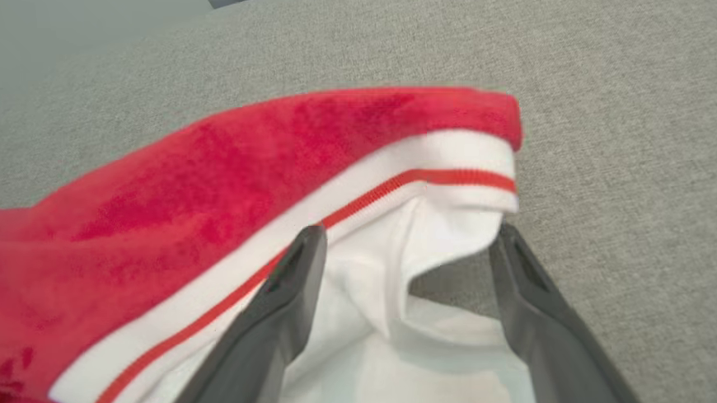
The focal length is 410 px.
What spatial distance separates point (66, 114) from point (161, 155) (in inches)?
6.87

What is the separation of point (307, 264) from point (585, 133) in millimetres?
117

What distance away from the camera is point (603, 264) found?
0.392ft

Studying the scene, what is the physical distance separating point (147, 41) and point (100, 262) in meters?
0.223

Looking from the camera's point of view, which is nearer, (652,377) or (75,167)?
(652,377)

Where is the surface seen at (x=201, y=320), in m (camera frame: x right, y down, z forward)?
(-0.044, 0.034, 0.120)

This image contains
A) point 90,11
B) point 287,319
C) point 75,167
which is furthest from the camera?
point 90,11

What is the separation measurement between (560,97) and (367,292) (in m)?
0.110

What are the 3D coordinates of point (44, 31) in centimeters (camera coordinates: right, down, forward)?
(-45.9, -25.0, 62.9)

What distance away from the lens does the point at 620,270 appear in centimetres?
11.7

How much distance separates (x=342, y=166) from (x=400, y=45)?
0.108 m

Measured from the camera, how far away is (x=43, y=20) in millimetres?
614

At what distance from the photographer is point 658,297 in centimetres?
11.1

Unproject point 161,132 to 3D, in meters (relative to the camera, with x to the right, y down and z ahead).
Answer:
(-0.097, -0.034, 0.210)

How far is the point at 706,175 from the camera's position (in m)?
0.123

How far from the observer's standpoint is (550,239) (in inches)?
5.03

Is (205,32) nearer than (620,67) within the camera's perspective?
No

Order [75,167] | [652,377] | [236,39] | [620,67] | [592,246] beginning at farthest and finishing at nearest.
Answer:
1. [236,39]
2. [75,167]
3. [620,67]
4. [592,246]
5. [652,377]

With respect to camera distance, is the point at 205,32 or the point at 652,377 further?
the point at 205,32

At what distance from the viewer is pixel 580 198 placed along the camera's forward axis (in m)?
0.132

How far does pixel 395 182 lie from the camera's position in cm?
11.2

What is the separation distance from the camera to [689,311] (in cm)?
10.6

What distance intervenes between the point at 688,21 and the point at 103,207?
0.234 meters
